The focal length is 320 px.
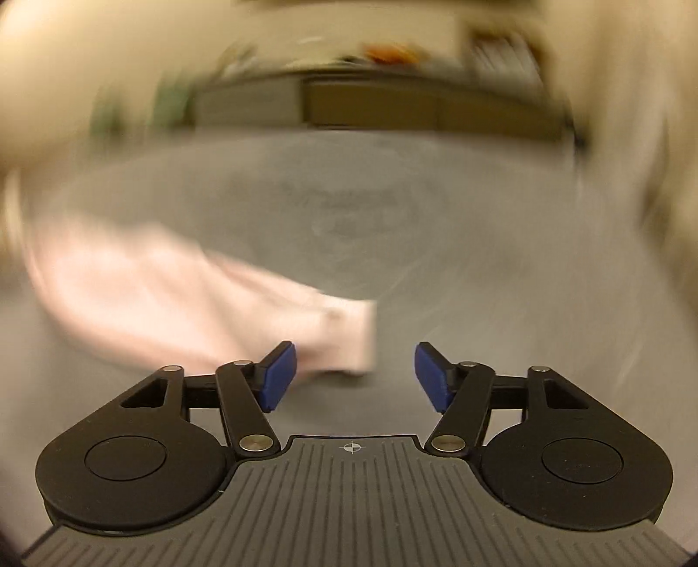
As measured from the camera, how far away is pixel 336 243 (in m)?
0.308

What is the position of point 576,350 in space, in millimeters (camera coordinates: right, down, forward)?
(176, 58, 215)

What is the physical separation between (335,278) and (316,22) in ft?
5.462

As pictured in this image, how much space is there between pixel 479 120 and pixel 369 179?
1070 millimetres

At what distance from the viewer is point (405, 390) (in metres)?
0.202

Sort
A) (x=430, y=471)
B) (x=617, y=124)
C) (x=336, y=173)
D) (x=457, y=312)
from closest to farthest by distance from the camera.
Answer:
1. (x=430, y=471)
2. (x=457, y=312)
3. (x=336, y=173)
4. (x=617, y=124)

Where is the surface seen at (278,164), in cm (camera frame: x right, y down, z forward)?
(-11.4, -16.4, 43.7)

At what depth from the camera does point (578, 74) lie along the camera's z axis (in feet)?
3.791

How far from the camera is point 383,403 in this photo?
0.642 ft

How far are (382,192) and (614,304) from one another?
11.27 inches

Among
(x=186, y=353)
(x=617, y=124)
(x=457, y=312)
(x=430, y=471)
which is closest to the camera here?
(x=430, y=471)

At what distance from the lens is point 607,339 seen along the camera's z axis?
8.66 inches

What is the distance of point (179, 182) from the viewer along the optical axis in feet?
1.380

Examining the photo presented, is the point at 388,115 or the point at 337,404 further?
the point at 388,115

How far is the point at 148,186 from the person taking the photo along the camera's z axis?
0.422 m

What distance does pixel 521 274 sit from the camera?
0.276 m

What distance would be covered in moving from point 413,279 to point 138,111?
2.497 metres

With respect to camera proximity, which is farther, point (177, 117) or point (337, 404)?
point (177, 117)

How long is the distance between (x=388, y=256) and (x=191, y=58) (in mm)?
2041

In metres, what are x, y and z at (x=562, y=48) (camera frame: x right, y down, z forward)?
(1.044, -1.175, 1.087)

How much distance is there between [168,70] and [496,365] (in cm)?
231.9

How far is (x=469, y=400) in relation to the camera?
75 mm

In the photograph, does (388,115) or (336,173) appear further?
(388,115)
